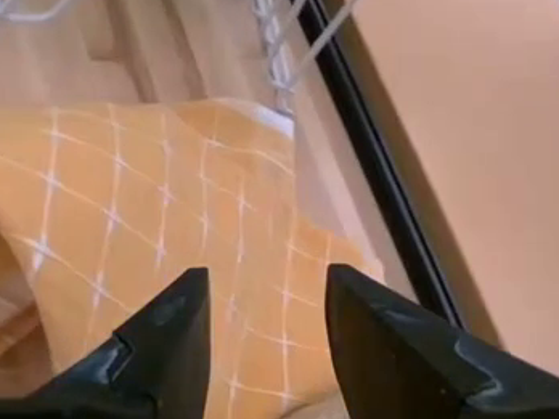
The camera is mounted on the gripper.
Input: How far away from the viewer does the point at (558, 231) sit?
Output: It's roughly 66.9 centimeters from the lens.
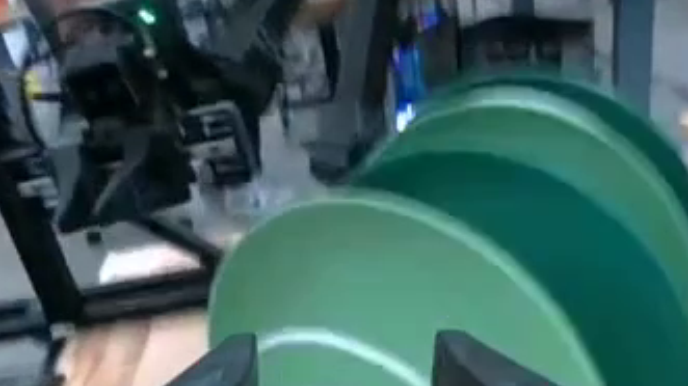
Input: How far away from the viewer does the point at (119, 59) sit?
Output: It's roughly 44.8 centimeters from the lens.
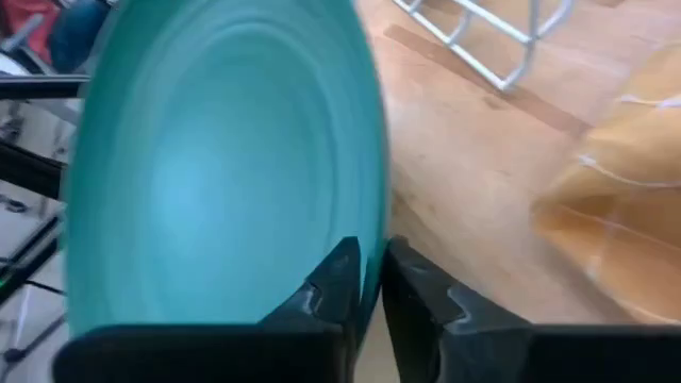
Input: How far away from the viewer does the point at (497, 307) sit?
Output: It's roughly 6.1 centimeters from the lens.
